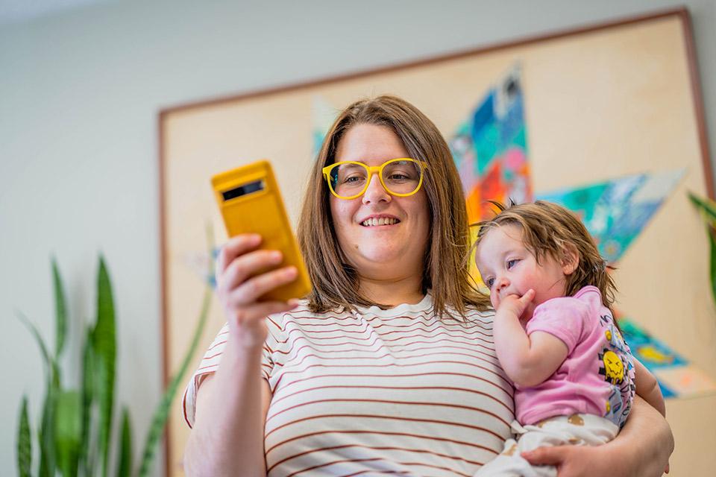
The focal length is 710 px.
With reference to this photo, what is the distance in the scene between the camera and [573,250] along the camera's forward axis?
1256 millimetres

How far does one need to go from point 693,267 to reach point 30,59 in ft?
9.16

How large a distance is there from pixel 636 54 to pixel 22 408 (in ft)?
7.95

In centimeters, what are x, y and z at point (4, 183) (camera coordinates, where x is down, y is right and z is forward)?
(-23, -151, 306)

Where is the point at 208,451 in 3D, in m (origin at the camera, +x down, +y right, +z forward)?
(0.30, -0.21, 0.99)

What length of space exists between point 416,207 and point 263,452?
555 millimetres

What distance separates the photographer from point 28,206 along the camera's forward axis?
3010 millimetres

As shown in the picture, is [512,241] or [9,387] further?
[9,387]

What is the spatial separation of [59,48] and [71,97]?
0.25 metres

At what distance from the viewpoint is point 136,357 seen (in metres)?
2.71

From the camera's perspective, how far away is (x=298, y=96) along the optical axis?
8.84ft

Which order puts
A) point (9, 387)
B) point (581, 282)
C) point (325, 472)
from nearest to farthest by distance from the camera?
point (325, 472), point (581, 282), point (9, 387)

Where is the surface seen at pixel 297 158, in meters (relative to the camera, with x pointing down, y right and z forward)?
(-0.30, -0.22, 2.63)

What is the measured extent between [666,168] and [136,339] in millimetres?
1973

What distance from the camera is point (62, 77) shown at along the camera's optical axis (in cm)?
310

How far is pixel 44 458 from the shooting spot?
2.48m

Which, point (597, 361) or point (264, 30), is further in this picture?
point (264, 30)

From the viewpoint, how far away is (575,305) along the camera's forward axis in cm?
116

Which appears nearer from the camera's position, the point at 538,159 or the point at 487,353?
the point at 487,353

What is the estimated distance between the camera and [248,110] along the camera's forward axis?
2744 millimetres

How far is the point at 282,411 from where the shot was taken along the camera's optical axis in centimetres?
110

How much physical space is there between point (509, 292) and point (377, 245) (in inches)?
10.2

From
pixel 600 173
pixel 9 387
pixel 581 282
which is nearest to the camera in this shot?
pixel 581 282
